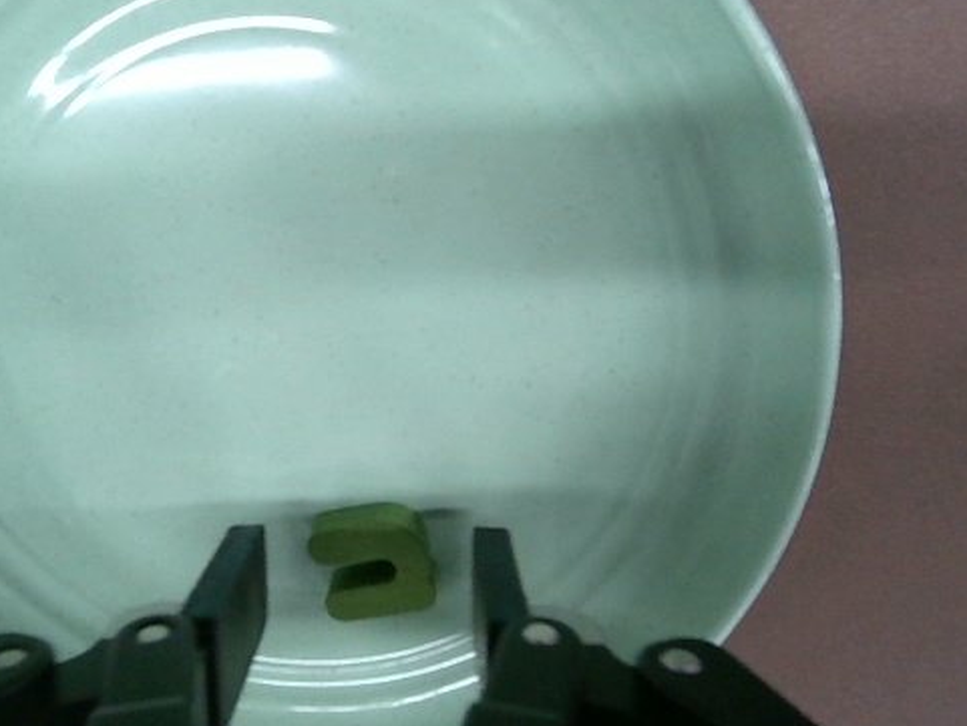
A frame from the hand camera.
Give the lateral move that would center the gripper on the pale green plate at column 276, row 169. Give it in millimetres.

16mm to the left

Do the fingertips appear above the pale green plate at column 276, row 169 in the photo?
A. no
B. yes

A

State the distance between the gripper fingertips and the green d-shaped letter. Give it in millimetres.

14mm

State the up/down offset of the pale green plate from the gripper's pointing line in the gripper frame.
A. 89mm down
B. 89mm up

B

